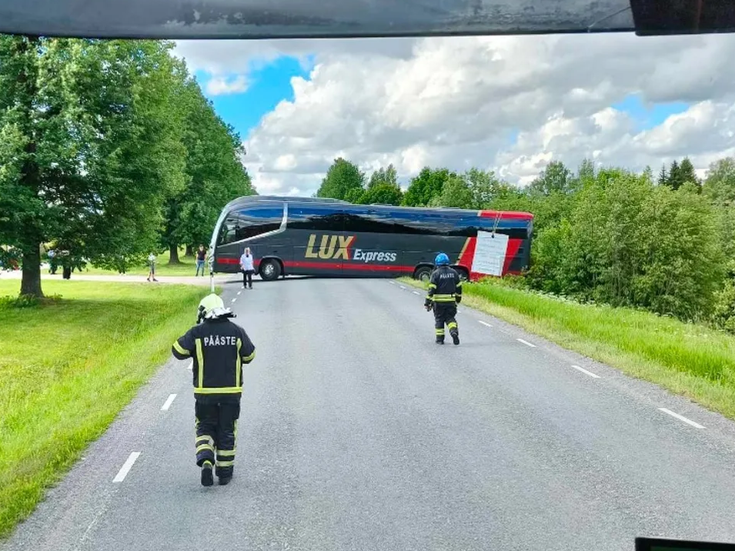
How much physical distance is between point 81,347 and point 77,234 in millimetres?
2181

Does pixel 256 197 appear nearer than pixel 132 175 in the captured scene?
No

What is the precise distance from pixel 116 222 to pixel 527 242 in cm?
281

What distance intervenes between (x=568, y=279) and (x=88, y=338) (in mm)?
4802

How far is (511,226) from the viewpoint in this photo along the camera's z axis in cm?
457

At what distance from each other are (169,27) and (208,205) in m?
1.88

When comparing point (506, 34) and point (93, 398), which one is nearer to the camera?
point (506, 34)

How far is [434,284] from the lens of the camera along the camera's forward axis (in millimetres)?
8971

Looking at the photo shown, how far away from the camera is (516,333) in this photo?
13.4 metres

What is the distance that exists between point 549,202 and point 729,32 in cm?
178

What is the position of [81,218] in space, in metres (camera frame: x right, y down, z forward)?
(-0.95, -0.19, 2.63)

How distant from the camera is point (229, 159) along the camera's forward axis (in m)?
3.31

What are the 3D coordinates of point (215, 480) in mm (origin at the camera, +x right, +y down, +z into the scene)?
(-1165, 1575, 6050)

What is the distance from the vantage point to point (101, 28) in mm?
1901

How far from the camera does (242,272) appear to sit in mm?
5214

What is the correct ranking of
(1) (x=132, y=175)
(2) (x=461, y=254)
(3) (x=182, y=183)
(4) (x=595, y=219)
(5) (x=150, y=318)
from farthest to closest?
(4) (x=595, y=219), (5) (x=150, y=318), (2) (x=461, y=254), (3) (x=182, y=183), (1) (x=132, y=175)

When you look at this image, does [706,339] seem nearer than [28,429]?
No

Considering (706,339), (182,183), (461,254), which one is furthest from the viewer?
(706,339)

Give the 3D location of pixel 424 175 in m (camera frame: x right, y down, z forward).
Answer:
(0.23, -0.40, 3.27)

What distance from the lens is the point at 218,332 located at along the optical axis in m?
5.41

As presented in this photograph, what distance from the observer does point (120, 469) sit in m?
6.03

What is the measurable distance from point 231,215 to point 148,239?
1.09 metres

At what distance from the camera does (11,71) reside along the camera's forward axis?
2.13 m
